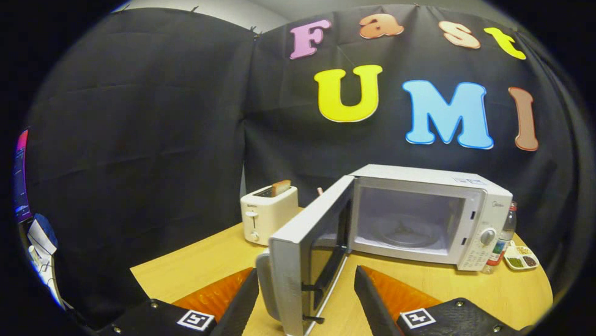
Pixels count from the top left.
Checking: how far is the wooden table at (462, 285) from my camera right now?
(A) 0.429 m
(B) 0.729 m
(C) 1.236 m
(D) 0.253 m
D

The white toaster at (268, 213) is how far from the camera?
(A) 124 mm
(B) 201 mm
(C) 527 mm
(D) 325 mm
C

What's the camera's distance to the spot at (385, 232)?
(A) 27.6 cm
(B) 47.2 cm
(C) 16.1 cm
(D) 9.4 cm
B

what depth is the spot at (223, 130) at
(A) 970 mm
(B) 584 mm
A

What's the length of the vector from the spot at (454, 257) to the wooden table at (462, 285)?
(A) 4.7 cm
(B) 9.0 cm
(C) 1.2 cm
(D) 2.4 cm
B

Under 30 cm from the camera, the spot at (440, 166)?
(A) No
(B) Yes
A

